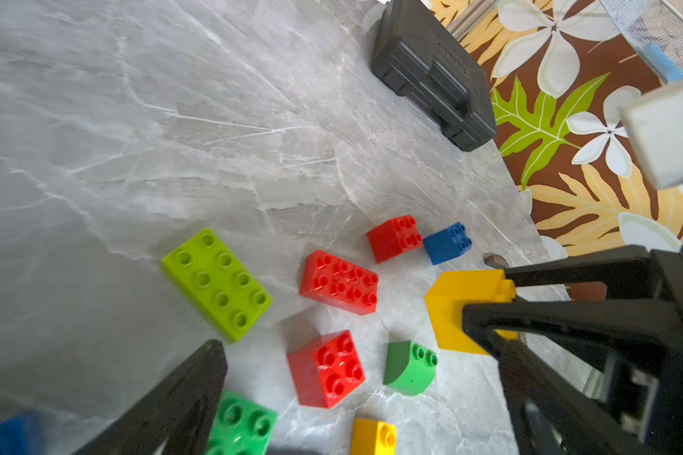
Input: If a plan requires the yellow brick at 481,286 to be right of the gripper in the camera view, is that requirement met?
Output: yes
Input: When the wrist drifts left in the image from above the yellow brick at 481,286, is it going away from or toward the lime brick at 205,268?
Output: toward
